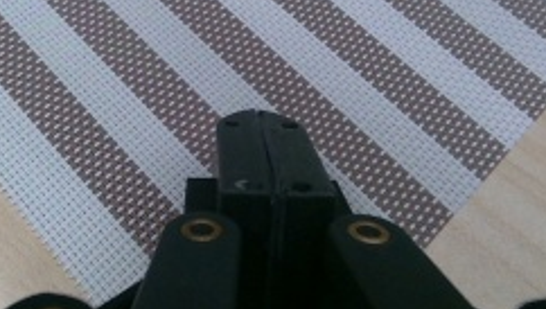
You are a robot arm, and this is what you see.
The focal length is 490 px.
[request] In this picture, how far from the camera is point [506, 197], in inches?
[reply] around 5.0 in
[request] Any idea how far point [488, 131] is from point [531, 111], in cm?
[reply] around 1.4 cm
